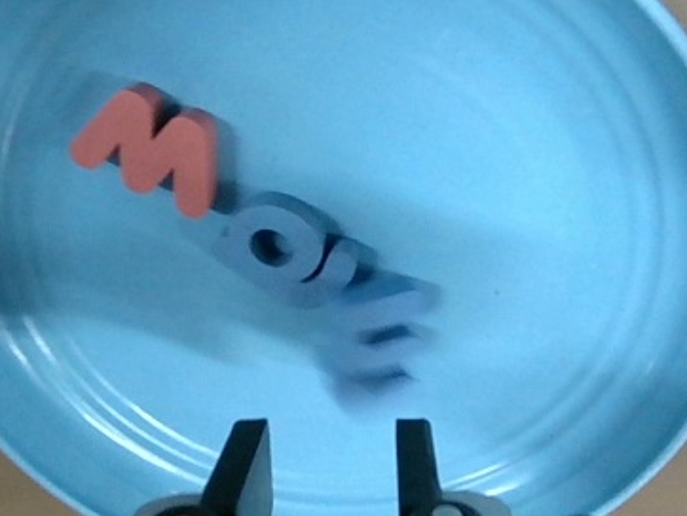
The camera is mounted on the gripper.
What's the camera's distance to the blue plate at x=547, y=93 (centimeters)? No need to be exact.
16
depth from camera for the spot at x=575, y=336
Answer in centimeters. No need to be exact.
19
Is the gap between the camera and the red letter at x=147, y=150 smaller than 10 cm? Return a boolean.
false
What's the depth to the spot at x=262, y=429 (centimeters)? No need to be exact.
16
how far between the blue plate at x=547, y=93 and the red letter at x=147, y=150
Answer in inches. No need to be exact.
4
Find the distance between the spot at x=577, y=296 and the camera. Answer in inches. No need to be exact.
7
